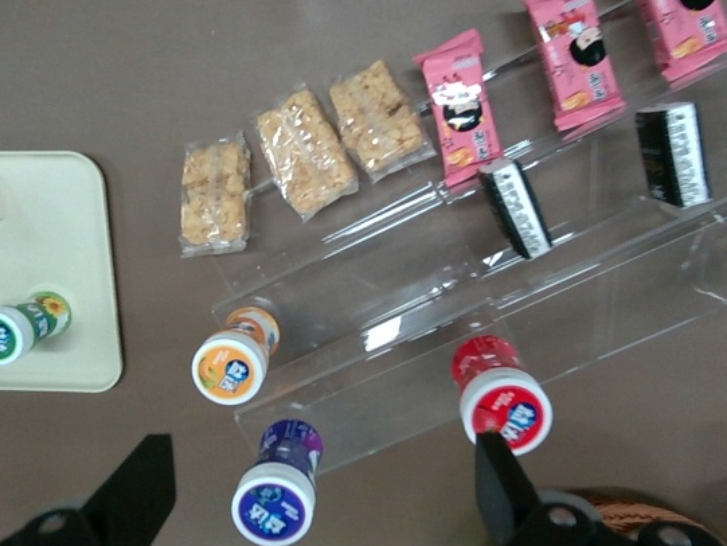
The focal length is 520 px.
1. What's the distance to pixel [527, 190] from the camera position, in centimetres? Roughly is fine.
Somewhere near 38 cm.
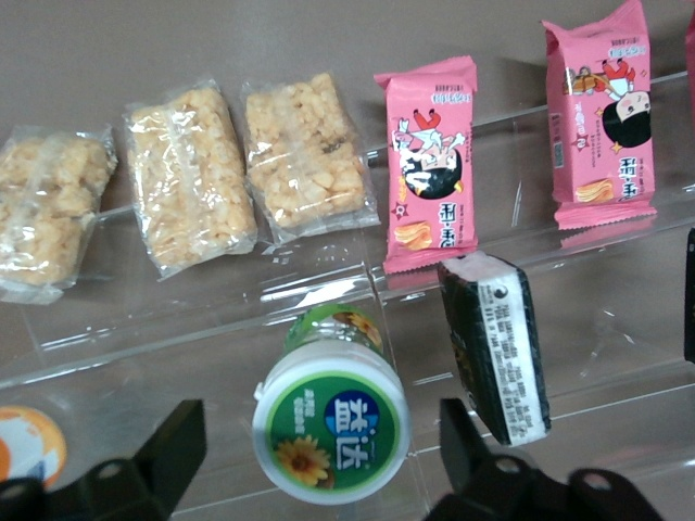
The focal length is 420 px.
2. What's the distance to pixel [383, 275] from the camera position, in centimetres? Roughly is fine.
Somewhere near 26 cm.
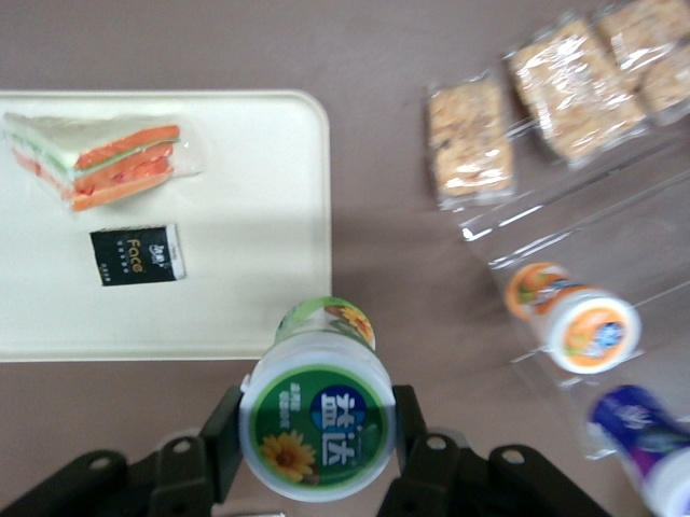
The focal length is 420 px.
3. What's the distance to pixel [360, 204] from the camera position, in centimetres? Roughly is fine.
Somewhere near 41 cm.
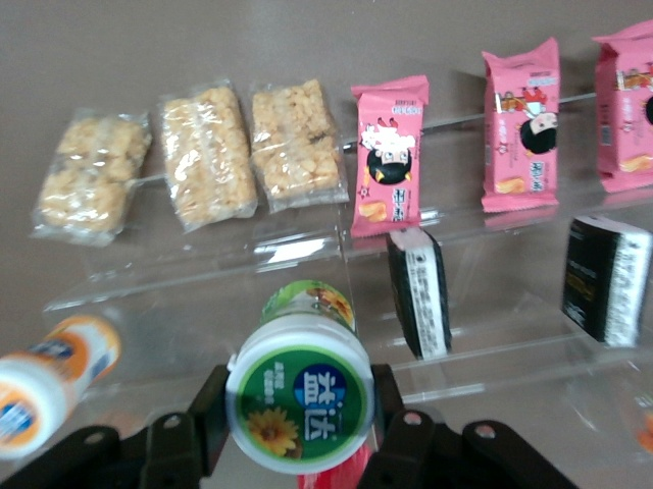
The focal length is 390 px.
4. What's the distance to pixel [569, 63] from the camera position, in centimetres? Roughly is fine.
Somewhere near 34 cm.
